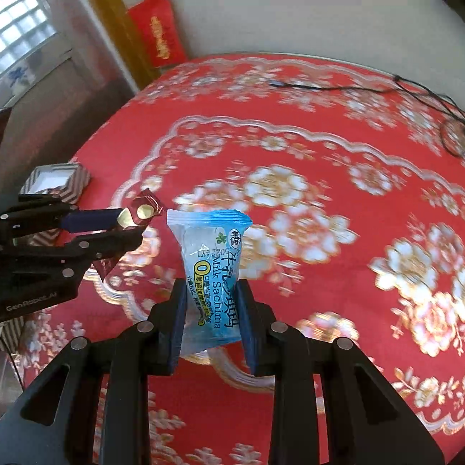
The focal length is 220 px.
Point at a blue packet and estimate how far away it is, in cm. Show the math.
Location: (209, 238)
Endpoints: (209, 211), (209, 347)
Apparent size = 347 - 211 = 136 px
Physical size ≈ 7.3 cm
Distance = focal length · physical size / apparent size = 220 · 7.3 / 136 = 11.8 cm
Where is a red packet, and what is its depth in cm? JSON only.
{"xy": [146, 205], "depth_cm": 16.9}
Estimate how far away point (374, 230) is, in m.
0.16
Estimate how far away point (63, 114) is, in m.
0.46
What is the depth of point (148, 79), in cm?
59.6
